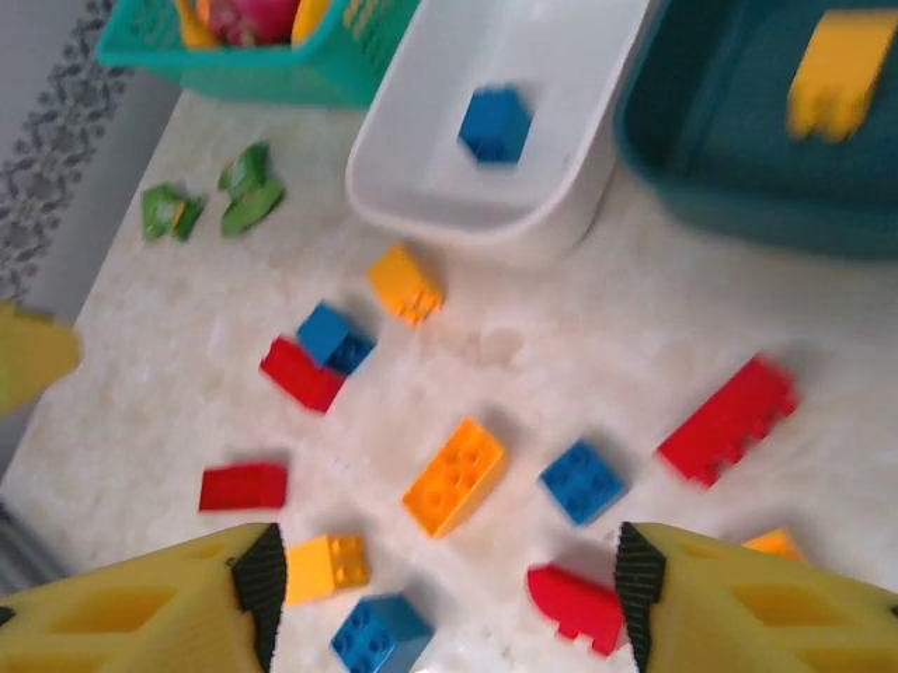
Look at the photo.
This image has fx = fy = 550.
Which direction, right or left, is a sideways-moving arm going if it passes over the orange eight-stud brick seen at (455,476) before the long red brick seen at (727,418)?
Right.
To pan the camera from the long red brick seen at (727,418) toward the orange eight-stud brick seen at (455,476), which way should it turn, right or left?
Left.
